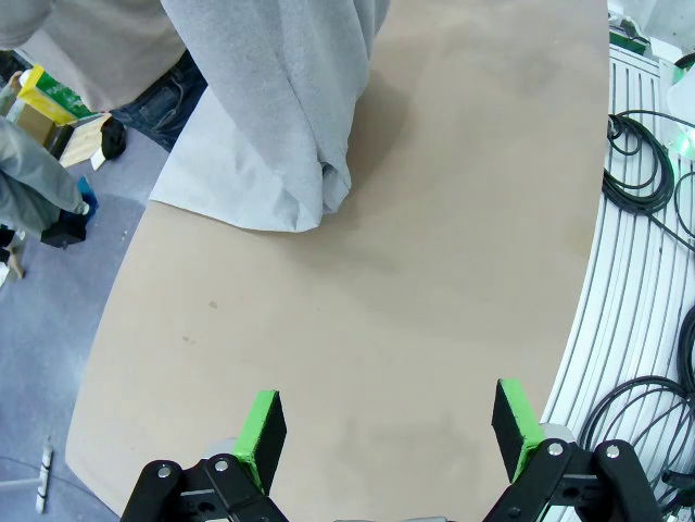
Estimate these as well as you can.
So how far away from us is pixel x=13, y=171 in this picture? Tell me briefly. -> It's roughly 1.293 m from the lens.
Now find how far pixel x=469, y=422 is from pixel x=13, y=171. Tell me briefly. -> Estimated: 1.980 m.
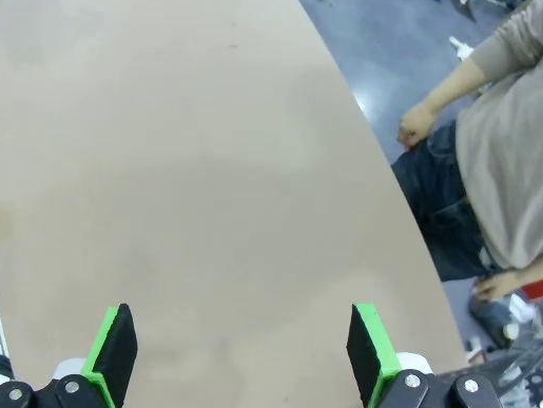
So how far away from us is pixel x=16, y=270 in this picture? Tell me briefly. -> It's roughly 0.367 m from the lens.
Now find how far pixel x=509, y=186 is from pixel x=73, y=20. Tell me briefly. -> Estimated: 0.789 m.
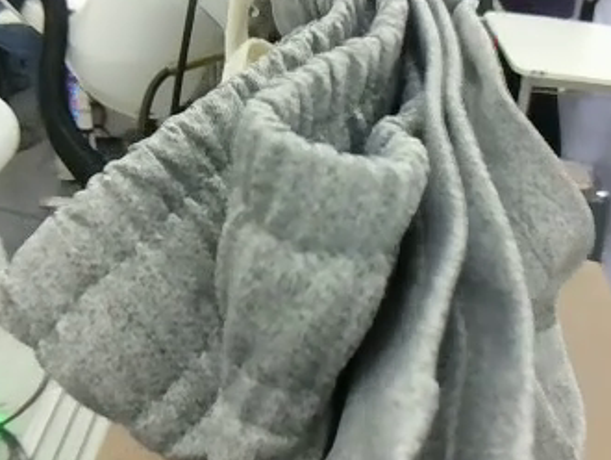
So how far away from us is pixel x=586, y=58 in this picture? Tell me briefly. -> It's roughly 1.741 m from the lens.
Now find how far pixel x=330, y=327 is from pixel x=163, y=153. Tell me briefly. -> Estimated: 0.039 m.
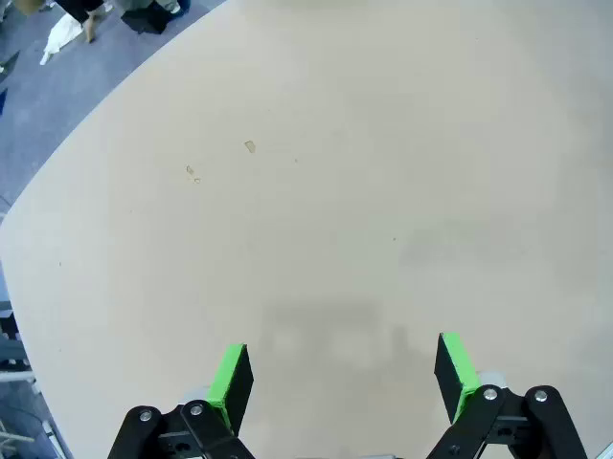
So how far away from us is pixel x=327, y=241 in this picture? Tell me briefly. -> It's roughly 0.251 m from the lens.
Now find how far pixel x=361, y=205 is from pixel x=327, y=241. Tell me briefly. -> Estimated: 0.037 m.
